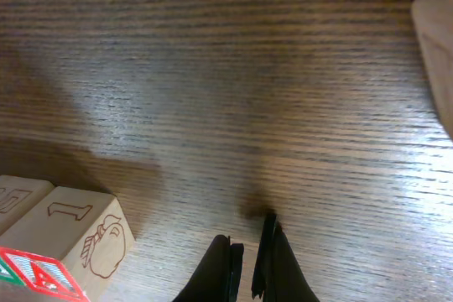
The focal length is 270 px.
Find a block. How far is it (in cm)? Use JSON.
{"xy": [63, 247], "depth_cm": 9.0}
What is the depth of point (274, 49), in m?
0.062
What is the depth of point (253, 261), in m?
0.111
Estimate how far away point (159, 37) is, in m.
0.068
